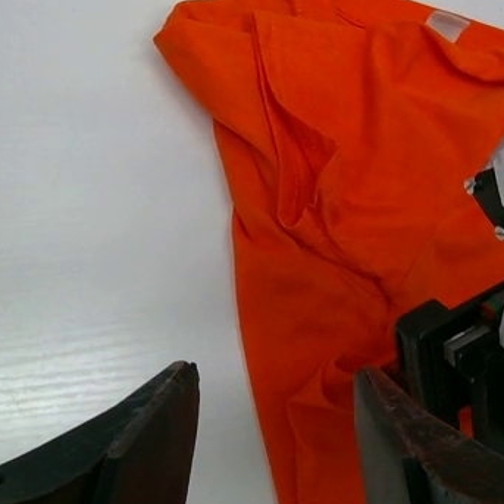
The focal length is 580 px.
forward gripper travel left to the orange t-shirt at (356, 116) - 23.1 centimetres
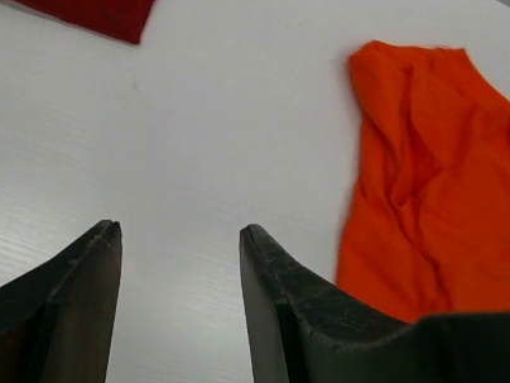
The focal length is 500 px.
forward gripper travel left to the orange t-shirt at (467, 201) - 17.5 centimetres
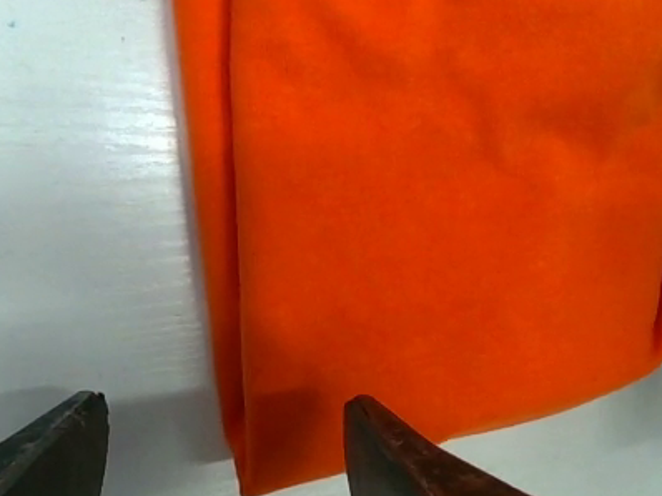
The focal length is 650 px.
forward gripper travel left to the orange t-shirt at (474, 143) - 6.3 centimetres
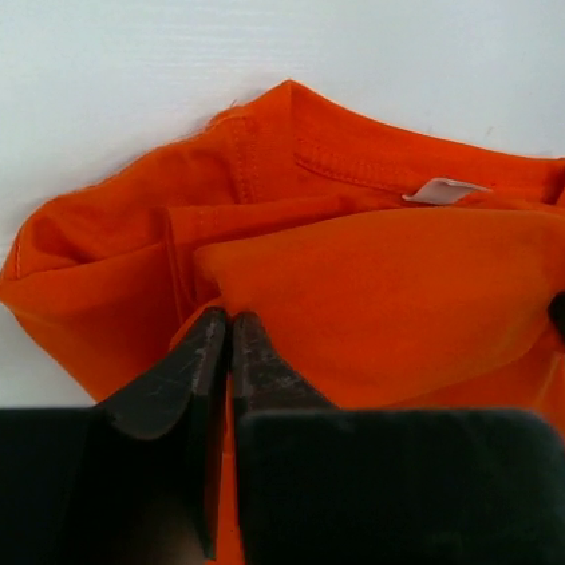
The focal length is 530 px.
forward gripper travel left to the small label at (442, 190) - 9.2 centimetres
